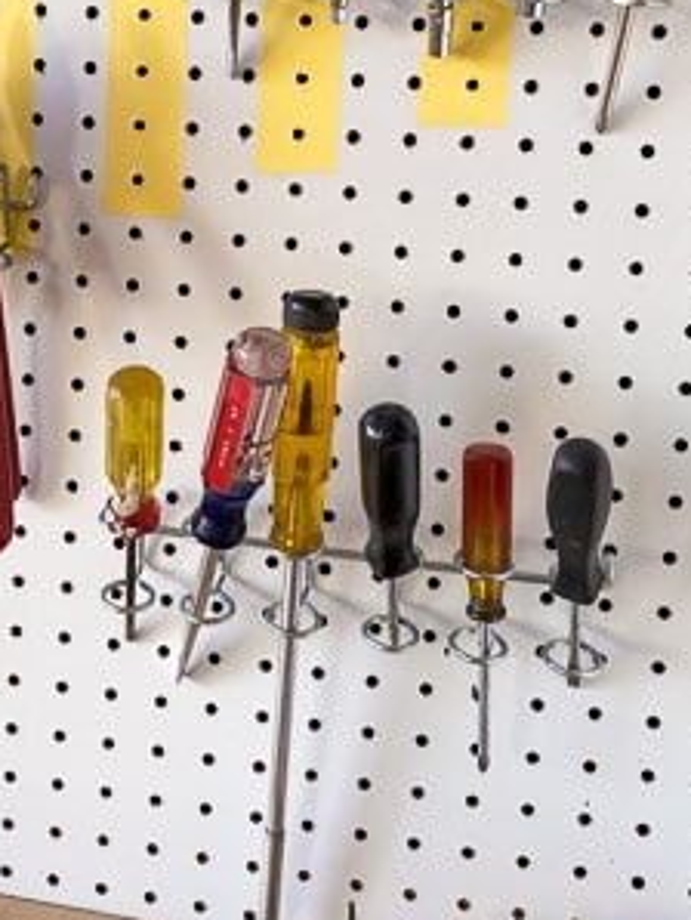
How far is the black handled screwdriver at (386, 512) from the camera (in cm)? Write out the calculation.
Opposite edges: (389, 402), (389, 652)
Actual size across the line of sight ≈ 14.1 cm
Size in the image = 652 - 402 = 250 px
Focal length ≈ 1390 px
Distance = focal length · actual size / size in the image = 1390 · 14.1 / 250 = 78.4 cm
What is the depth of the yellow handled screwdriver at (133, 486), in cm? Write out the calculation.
Opposite edges: (134, 365), (133, 639)
Actual size across the line of sight ≈ 16.6 cm
Size in the image = √((134 - 133)² + (639 - 365)²) = 274 px
Distance = focal length · actual size / size in the image = 1390 · 16.6 / 274 = 84.2 cm
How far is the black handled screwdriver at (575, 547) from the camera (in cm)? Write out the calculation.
Opposite edges: (582, 436), (572, 686)
Actual size across the line of sight ≈ 13.9 cm
Size in the image = √((582 - 572)² + (686 - 436)²) = 250 px
Distance = focal length · actual size / size in the image = 1390 · 13.9 / 250 = 77.3 cm
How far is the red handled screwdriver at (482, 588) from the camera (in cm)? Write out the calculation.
Opposite edges: (495, 442), (478, 769)
Actual size across the line of sight ≈ 19.1 cm
Size in the image = √((495 - 478)² + (769 - 442)²) = 327 px
Distance = focal length · actual size / size in the image = 1390 · 19.1 / 327 = 81.2 cm
